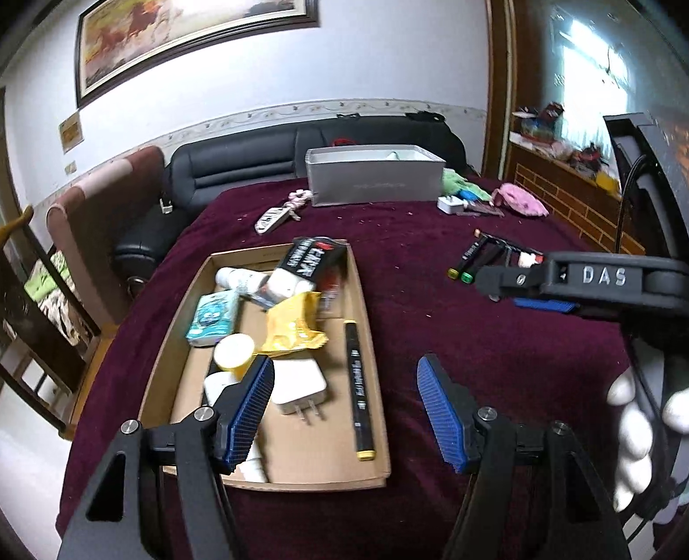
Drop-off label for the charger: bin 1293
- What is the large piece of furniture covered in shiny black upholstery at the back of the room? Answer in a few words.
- A sofa
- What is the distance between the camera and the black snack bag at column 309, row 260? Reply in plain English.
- 308 millimetres from the camera.
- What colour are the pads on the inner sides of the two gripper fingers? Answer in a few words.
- Blue
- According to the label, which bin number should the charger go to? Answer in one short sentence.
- The charger should go to bin 1293.
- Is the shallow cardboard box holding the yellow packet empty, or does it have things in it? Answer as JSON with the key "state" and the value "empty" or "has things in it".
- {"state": "has things in it"}
